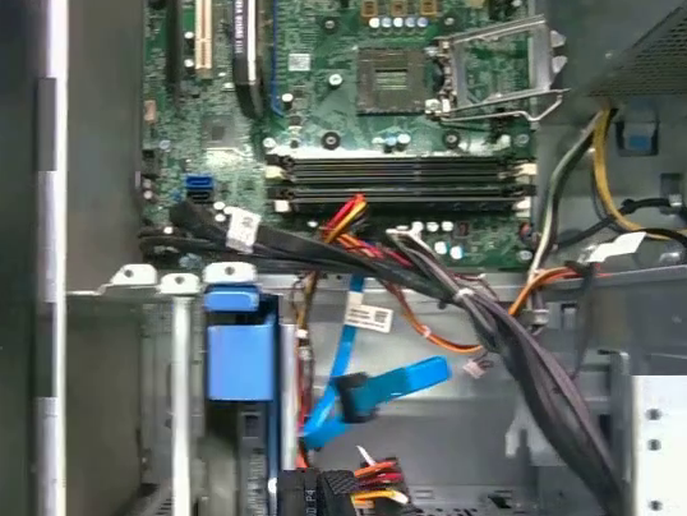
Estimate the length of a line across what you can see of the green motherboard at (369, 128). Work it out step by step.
Actual size ≈ 24.2 cm
Edge pixels: (143, 128), (529, 128)
Size in the image = 529 − 143 = 386 px
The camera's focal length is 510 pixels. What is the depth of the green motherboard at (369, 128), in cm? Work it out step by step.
Distance = focal length × actual size ÷ size in the image = 510 × 24.2 ÷ 386 = 32.0 cm
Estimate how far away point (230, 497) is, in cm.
18.1
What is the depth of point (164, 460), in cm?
33.0
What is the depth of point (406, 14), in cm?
31.6
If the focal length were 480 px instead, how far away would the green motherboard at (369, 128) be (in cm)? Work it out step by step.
Distance = focal length × actual size ÷ size in the image = 480 × 24.2 ÷ 386 = 30.1 cm
